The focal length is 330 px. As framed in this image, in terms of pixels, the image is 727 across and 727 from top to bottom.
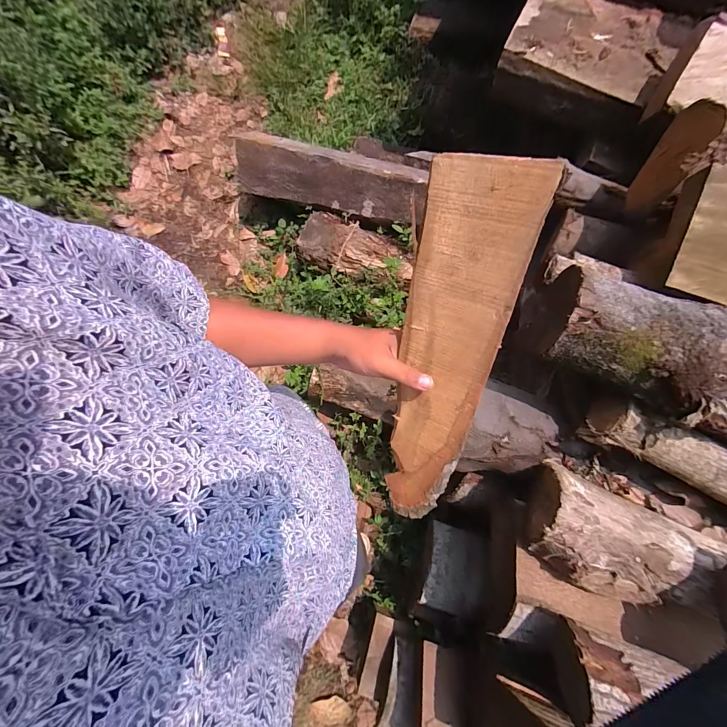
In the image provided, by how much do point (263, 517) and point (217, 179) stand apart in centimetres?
179.9

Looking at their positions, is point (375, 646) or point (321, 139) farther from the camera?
point (321, 139)

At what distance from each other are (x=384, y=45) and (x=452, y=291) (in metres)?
2.199

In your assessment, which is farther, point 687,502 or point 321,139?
point 321,139

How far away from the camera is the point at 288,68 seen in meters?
1.686

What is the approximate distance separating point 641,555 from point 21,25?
2.694 metres

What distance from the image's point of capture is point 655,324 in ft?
1.691

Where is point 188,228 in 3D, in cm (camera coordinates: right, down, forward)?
(-82.1, -63.4, 154.4)

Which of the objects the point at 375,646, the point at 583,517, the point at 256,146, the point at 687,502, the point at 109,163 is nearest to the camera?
the point at 583,517

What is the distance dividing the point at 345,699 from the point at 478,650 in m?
0.663

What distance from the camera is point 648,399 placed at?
55.3 cm

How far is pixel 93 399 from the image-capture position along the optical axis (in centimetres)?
17.8

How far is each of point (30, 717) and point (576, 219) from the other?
1.151 m

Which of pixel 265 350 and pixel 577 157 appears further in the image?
pixel 577 157

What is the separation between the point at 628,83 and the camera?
87.7 centimetres

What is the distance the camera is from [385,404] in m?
1.166

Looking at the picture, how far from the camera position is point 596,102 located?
906 millimetres

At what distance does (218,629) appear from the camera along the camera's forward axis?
0.191m

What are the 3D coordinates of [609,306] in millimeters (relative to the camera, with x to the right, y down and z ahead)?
(392, -90, 523)

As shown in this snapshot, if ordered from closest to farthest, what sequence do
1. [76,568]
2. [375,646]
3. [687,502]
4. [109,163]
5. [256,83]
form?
[76,568]
[687,502]
[375,646]
[109,163]
[256,83]

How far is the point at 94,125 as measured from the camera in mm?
1516

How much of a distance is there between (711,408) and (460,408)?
0.418 meters

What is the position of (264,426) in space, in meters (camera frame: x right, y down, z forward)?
(-0.093, 0.059, 0.308)
